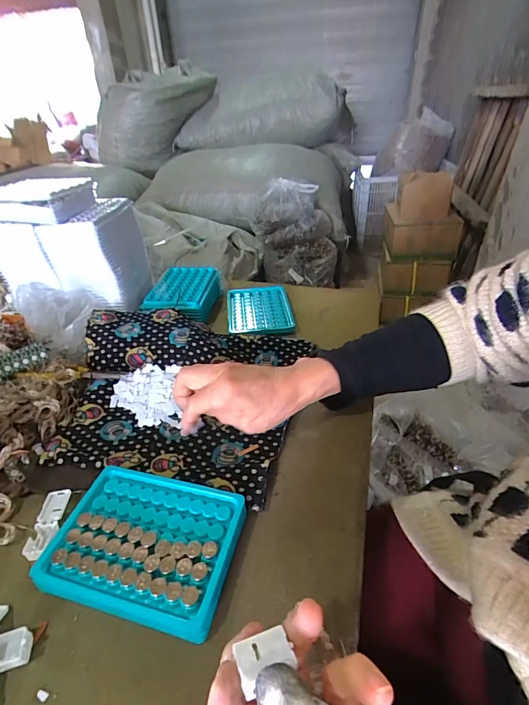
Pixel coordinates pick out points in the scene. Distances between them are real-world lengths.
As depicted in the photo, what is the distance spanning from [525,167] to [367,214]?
1.366 metres

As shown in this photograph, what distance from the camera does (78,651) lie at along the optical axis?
0.239 meters

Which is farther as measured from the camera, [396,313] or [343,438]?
[396,313]

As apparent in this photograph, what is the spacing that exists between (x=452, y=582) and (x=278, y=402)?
19.6cm

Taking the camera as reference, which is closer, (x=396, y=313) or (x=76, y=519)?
(x=76, y=519)

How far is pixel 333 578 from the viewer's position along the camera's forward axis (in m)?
0.269

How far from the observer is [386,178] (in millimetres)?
2494

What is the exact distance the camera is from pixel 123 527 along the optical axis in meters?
0.278

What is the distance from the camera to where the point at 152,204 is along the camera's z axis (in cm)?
188.6

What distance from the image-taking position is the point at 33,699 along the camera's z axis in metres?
0.221

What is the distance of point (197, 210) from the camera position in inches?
87.31

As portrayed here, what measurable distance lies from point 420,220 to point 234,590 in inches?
65.14

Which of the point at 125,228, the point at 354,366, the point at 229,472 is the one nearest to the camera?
the point at 229,472

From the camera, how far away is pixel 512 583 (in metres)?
0.208

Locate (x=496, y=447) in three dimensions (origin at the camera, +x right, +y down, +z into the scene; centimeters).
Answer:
(62.0, 25.4, 97.4)

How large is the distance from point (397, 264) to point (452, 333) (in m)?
1.461

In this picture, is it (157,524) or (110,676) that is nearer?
(110,676)

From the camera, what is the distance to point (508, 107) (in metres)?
1.733

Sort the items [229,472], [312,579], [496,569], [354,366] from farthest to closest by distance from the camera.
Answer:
[354,366] > [229,472] > [312,579] > [496,569]

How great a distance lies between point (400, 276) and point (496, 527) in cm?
165.5

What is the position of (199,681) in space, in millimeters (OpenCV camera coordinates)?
(-40, 202, 224)

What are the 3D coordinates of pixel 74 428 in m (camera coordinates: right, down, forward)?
(-0.205, 0.082, 0.392)

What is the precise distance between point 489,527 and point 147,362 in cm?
37.4
